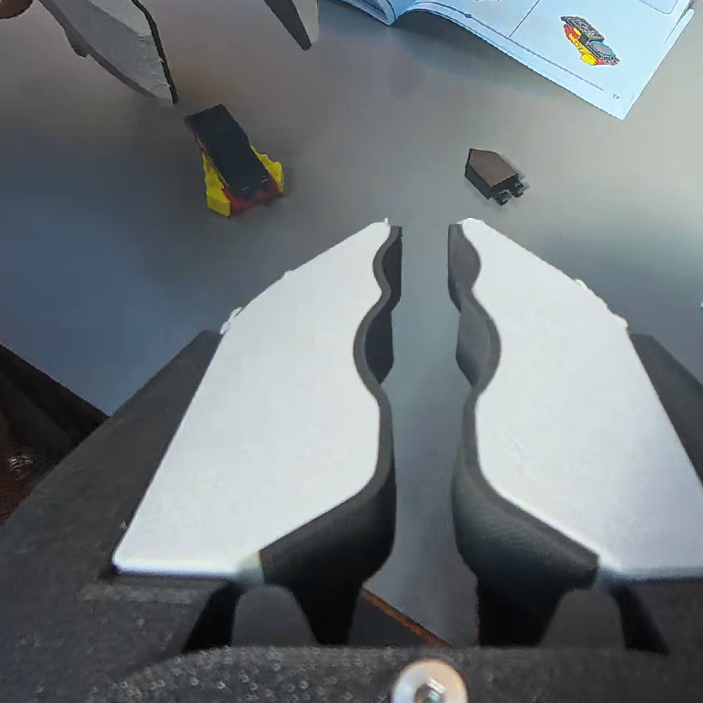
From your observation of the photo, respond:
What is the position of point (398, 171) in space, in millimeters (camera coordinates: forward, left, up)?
(249, -21, 78)

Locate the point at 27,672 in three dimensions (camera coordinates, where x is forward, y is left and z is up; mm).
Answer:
(62, 28, -27)

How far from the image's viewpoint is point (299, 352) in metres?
0.09

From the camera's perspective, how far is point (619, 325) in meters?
0.09

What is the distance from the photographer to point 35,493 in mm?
77

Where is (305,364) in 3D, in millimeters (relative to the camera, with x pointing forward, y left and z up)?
(90, 6, -1)

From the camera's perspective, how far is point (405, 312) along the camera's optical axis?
0.22m

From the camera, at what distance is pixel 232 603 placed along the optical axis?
67 mm

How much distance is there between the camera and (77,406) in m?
0.22

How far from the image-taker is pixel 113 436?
0.271 feet

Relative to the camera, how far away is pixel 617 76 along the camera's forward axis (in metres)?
0.26

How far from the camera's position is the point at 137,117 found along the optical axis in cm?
27.6
